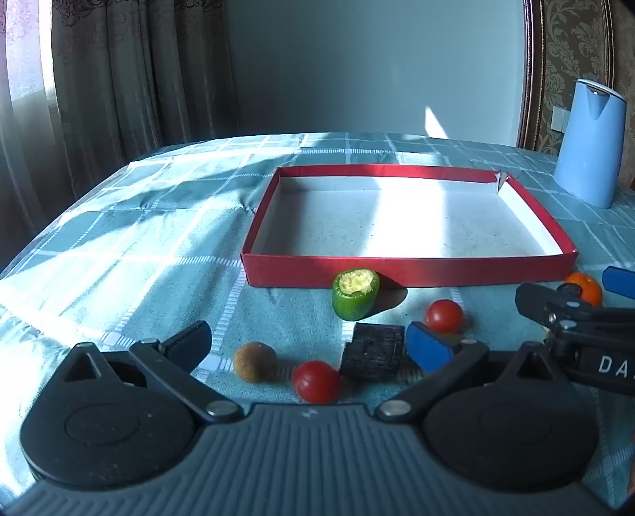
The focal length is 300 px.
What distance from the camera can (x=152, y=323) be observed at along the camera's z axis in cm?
20.9

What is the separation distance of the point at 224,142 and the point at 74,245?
435 mm

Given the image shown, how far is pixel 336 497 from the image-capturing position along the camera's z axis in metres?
0.036

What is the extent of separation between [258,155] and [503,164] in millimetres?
482

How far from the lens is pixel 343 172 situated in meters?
0.373

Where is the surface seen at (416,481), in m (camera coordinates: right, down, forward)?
(0.019, 0.040, 0.037)

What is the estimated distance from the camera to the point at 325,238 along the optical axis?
293 millimetres

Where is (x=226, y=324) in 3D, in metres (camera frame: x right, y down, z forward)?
(-0.062, 0.054, 0.211)

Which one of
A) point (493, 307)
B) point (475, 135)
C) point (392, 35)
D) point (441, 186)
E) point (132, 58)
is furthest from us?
point (475, 135)

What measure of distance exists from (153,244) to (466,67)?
1152 mm

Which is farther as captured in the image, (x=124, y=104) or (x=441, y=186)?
(x=124, y=104)

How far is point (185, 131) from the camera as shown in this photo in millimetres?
976

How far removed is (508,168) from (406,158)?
0.215 meters

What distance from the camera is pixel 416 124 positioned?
1045 millimetres

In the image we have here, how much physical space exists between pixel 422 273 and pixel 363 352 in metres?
0.096

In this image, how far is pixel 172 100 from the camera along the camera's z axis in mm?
891

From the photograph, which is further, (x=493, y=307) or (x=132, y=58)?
(x=132, y=58)

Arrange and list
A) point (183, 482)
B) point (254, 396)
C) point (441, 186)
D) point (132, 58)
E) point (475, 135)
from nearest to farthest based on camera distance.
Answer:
point (183, 482)
point (254, 396)
point (441, 186)
point (132, 58)
point (475, 135)

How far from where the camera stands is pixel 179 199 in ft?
1.289

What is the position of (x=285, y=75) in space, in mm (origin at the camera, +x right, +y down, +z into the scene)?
(-101, -761, 1112)

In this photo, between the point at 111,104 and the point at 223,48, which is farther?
the point at 223,48

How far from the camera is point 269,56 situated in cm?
107.9

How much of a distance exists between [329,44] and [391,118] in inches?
15.83
